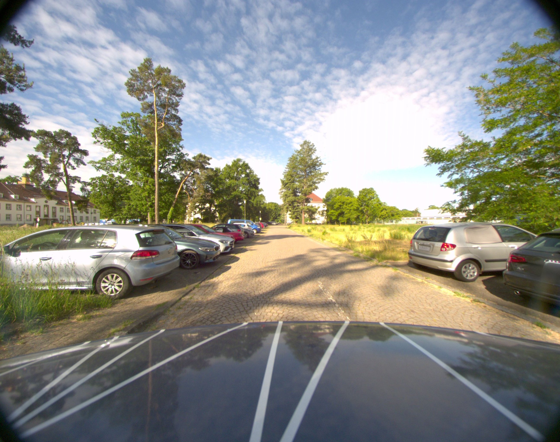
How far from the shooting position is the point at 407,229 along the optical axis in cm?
2496

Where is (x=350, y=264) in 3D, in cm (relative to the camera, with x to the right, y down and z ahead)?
(272, 160, 765)

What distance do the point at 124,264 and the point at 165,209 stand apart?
52.3 m

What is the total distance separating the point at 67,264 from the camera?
3757mm

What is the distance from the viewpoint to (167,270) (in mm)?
4567

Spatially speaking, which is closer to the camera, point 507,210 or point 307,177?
point 507,210

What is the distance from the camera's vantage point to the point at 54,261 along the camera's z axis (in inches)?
147

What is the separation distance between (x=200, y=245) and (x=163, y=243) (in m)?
2.08

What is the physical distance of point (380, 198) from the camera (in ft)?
186

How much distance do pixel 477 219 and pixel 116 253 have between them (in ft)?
40.4

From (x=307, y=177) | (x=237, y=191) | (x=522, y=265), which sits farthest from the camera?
(x=237, y=191)

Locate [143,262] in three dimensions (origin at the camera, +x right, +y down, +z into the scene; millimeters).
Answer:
(-2843, 809, 4069)

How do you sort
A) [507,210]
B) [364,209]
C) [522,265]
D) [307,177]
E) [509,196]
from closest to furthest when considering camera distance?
1. [522,265]
2. [509,196]
3. [507,210]
4. [364,209]
5. [307,177]

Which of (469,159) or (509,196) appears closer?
(509,196)

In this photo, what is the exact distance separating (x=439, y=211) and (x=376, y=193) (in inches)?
2083

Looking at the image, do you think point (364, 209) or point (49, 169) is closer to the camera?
point (49, 169)

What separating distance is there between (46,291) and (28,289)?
8.1 inches

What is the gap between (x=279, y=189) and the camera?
72.5 meters

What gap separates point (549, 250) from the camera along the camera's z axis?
3562 mm

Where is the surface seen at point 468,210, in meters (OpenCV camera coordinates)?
(8.47, -0.56, 8.90)

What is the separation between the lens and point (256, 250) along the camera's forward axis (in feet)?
38.6

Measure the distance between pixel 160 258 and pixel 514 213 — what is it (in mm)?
11357

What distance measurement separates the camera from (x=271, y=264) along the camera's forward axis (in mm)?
7603
